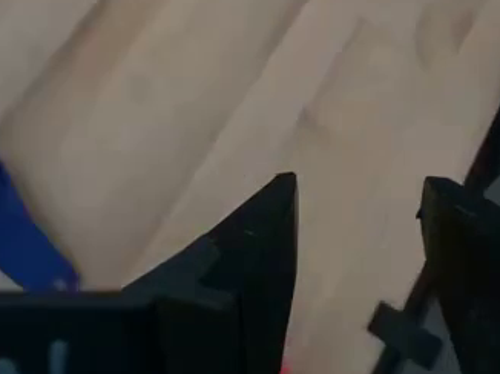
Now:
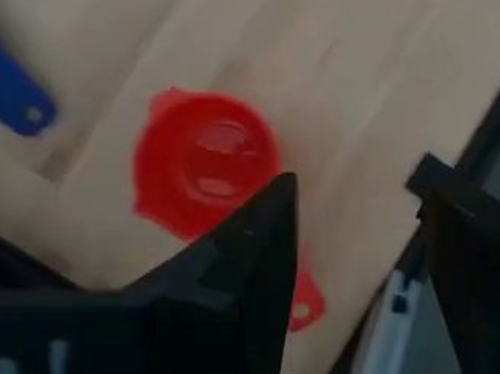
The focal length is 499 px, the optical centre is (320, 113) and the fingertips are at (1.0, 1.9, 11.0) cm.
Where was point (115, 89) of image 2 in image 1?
[133, 260]
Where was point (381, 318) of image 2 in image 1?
out of view
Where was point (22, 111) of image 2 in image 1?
[48, 282]
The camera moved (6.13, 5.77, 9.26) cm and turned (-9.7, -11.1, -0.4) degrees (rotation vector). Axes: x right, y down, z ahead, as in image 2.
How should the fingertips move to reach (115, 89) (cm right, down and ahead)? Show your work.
Same point in image 1: (133, 260)
Lens distortion: small
Without the rotation = (133, 260) rotated by (9.7, 11.1, 0.4) degrees = (241, 166)
Shift in x = 241 − 115 = 126 px
Pixels from centre = 241 − 320 = -79 px
Depth = (focal length × move right − pixels from centre × move ahead) ÷ shift = (499 × 6.13 − (-79) × 9.26) ÷ 126 = (3058.87 − (-731.54)) ÷ 126 = 3790.41 ÷ 126 = 30.1 cm
Right of the camera = (x − centre x) × depth ÷ focal length = (115 − 320) × 30.1 ÷ 499 = -12.4 cm
Down from the camera = (y − centre y) × depth ÷ focal length = (89 − 113) × 30.1 ÷ 499 = -1.4 cm
Offset = (right, down, depth) − fingertips = (-12.4, -1.4, 30.1) − (1.0, 1.9, 11.0) = (-13.4, -3.3, 19.1) cm
Would the fingertips close on that exact spot? no
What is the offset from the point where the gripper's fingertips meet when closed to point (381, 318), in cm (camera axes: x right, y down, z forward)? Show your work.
Same point in image 1: out of view, so can't triangulate
Depth by eye ≈ 28.1 cm
Right of the camera = (x − centre x) × depth ÷ focal length = (381 − 320) × 28.1 ÷ 499 = 3.4 cm
Down from the camera = (y − centre y) × depth ÷ focal length = (318 − 113) × 28.1 ÷ 499 = 11.5 cm
Offset = (right, down, depth) − fingertips = (3.4, 11.5, 28.1) − (1.0, 1.9, 11.0) = (2.4, 9.6, 17.1) cm
Would the fingertips close on that exact spot? no
